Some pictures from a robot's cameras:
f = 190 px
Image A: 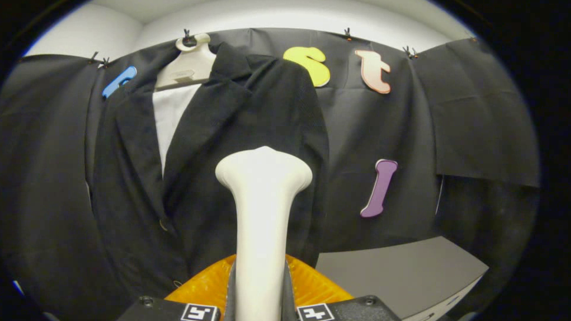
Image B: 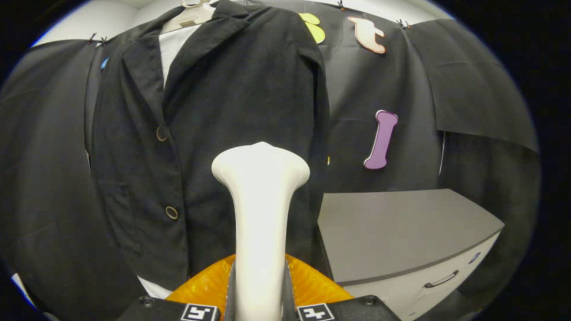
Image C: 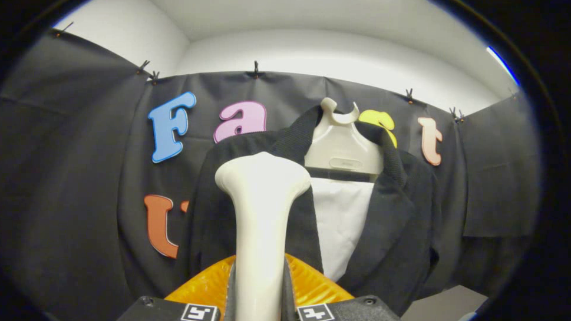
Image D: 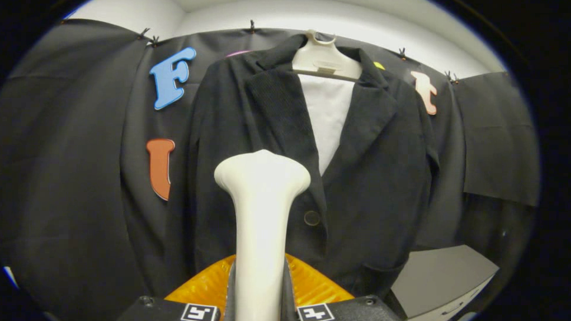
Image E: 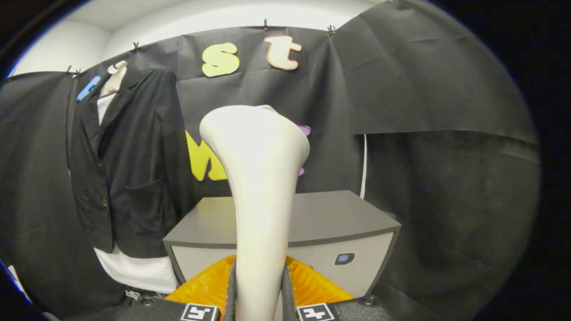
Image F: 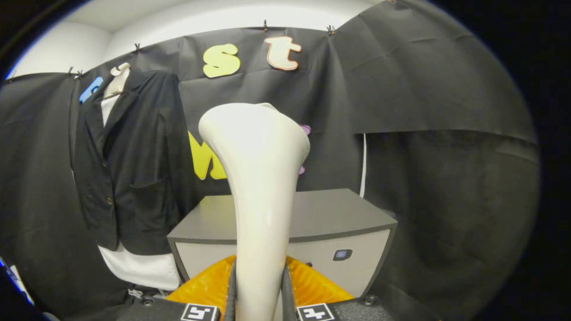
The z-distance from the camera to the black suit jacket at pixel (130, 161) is 39.3 centimetres.
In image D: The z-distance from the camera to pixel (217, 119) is 26.1 centimetres.
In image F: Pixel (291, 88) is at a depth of 94.9 centimetres.
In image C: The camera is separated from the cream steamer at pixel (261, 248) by 10.5 centimetres.
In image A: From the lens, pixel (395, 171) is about 82.1 centimetres away.
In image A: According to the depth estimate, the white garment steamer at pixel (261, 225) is 11.7 centimetres from the camera.
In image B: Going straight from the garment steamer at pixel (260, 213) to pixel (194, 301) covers 7.4 centimetres.
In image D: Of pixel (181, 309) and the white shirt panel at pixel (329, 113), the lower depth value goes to pixel (181, 309).
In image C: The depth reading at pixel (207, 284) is 8.0 centimetres.
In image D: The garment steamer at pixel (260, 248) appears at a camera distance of 10.5 centimetres.
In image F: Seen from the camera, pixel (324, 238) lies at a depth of 36.6 centimetres.
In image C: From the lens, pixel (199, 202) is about 24.6 centimetres away.
